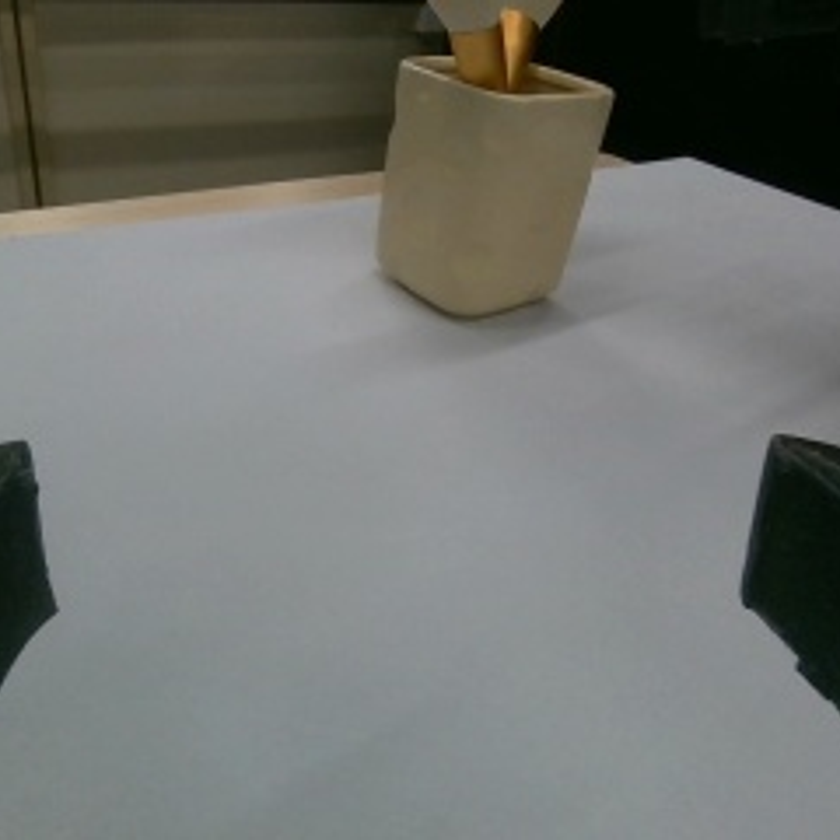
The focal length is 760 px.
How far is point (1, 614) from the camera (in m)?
0.081
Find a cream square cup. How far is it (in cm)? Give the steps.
Location: (491, 152)
Edges: (471, 317), (504, 95)
Apparent size = sqrt((504 - 471)**2 + (317 - 95)**2) = 224 px
Actual size ~ 10.2 cm
Depth = focal length * actual size / apparent size = 760 * 10.2 / 224 = 34.6 cm
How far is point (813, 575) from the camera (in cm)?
8.5
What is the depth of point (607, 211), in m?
0.540
